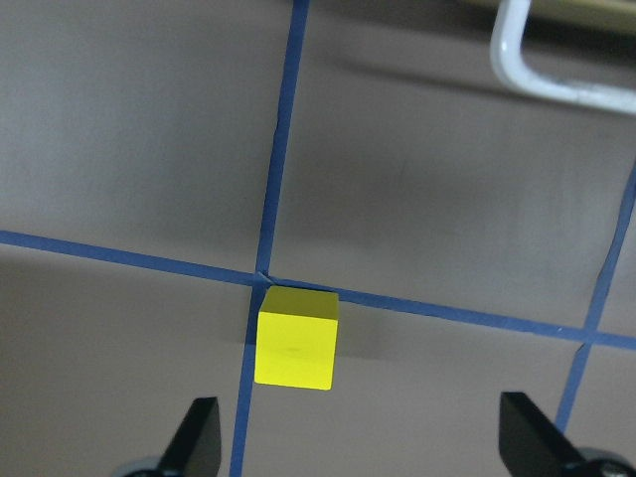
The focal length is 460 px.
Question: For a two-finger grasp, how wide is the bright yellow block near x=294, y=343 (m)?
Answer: roughly 0.051 m

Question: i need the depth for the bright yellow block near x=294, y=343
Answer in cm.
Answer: roughly 29.4 cm

